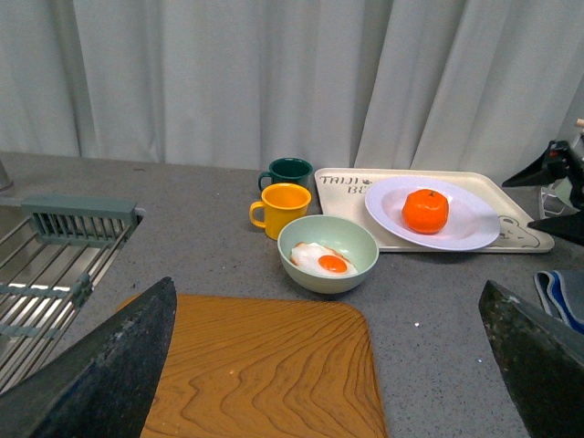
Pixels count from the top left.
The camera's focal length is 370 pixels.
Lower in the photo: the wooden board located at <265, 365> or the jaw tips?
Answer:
The wooden board located at <265, 365> is lower in the photo.
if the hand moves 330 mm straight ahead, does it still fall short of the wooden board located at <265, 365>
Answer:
No.
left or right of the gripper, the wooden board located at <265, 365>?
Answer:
The wooden board located at <265, 365>? left.
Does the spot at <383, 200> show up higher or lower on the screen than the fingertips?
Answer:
The spot at <383, 200> is higher in the picture.
